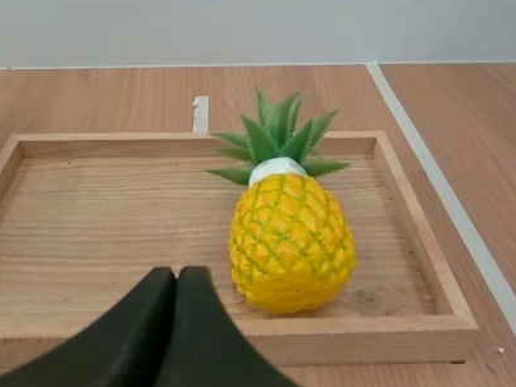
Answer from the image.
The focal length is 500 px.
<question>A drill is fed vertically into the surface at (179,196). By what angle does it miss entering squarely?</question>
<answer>0 deg.</answer>
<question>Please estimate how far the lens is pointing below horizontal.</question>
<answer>41 deg.</answer>
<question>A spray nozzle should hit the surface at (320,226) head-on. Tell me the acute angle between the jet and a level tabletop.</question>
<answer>67 deg.</answer>
